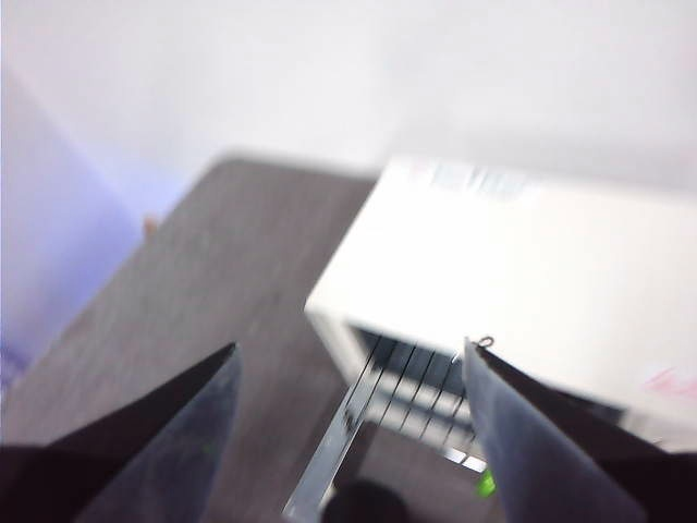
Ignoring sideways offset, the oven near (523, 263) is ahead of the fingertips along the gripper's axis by 29.7 centimetres.
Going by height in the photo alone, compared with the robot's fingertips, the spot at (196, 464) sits lower.
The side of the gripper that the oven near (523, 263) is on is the right.
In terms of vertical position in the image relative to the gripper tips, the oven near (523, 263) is further up.
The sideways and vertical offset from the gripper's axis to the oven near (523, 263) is 15.1 centimetres to the right and 9.1 centimetres down.
